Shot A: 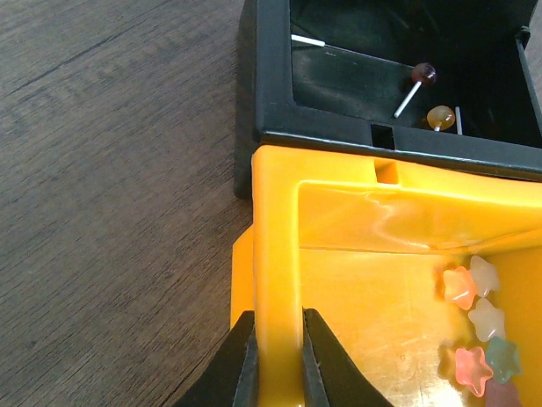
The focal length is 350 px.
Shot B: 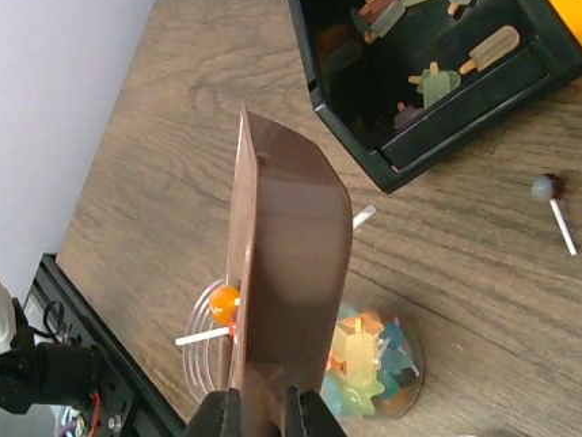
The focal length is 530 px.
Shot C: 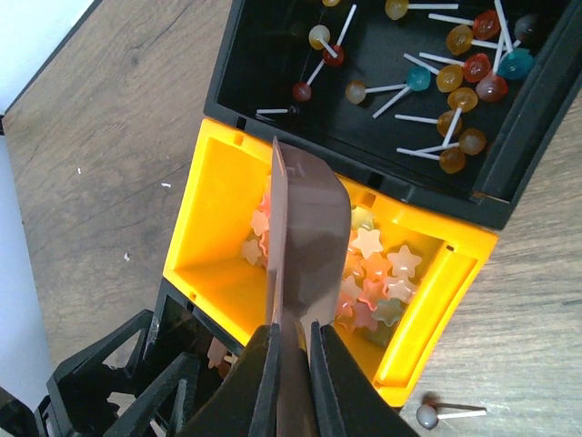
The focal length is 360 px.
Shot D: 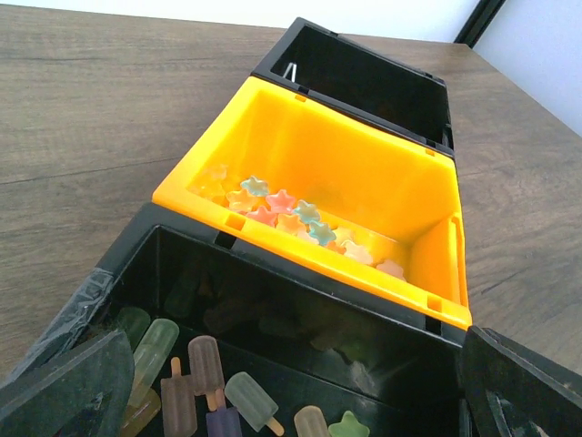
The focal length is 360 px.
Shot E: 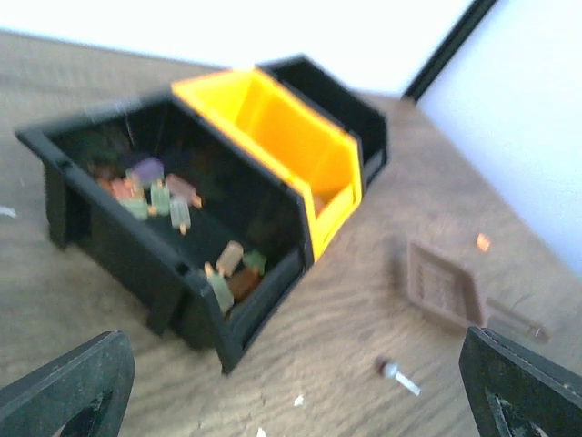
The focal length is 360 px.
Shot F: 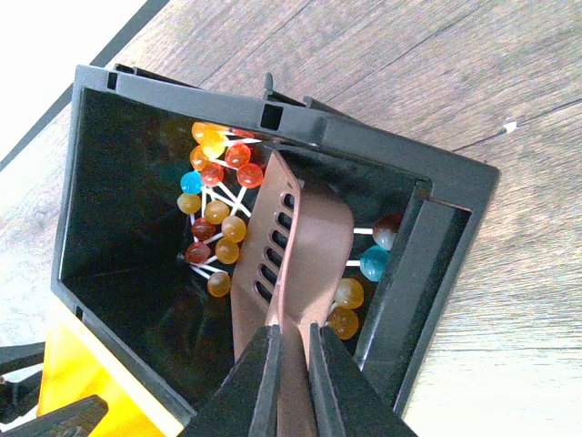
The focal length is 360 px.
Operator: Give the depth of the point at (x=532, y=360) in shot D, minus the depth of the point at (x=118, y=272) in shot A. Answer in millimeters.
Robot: -64 millimeters
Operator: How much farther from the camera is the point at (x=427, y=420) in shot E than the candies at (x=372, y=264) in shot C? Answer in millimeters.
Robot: 43 millimeters
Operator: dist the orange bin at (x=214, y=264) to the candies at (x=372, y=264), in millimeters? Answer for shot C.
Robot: Approx. 123 millimeters
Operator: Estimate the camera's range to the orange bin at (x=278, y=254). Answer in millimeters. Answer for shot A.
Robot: Approx. 77 millimeters
